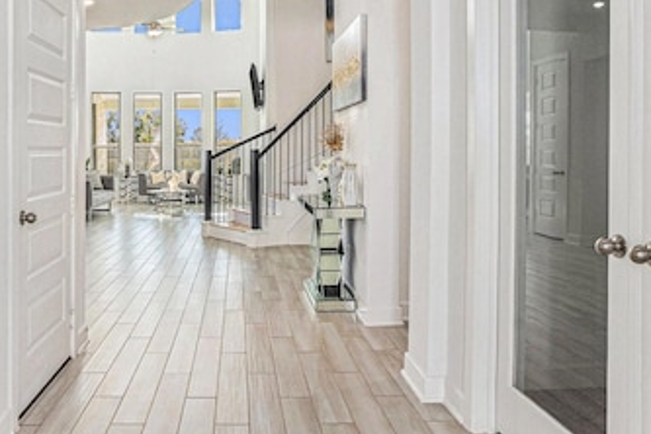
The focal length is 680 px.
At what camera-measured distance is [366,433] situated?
285 cm

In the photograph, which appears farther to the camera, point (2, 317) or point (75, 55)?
point (75, 55)

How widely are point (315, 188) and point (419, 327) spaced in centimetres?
319

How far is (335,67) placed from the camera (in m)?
5.72

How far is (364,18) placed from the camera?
447cm

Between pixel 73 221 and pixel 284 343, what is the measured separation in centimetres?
144

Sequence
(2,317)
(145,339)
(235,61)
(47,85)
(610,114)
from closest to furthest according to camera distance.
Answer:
(610,114) < (2,317) < (47,85) < (145,339) < (235,61)

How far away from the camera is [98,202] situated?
12.2 m

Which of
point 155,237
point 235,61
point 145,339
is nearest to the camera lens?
point 145,339

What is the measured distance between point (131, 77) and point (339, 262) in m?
11.9

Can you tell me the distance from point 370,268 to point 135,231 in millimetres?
6018

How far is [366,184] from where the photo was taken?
4586 millimetres

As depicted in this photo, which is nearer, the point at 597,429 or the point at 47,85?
the point at 597,429

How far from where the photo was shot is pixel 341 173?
16.4ft

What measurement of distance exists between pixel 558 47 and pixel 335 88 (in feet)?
11.4

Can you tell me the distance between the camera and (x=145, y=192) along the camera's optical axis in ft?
47.0

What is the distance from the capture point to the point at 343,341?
4.21m

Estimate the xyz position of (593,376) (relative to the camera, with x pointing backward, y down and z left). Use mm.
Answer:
(-2178, 474, -794)

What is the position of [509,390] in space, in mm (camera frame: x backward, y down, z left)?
(-2731, 656, -689)

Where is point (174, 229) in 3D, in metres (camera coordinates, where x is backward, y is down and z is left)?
(-10.22, 0.19, 2.33)

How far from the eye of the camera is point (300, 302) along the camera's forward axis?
207 inches

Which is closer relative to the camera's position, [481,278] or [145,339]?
[481,278]

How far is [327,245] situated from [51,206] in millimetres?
2285
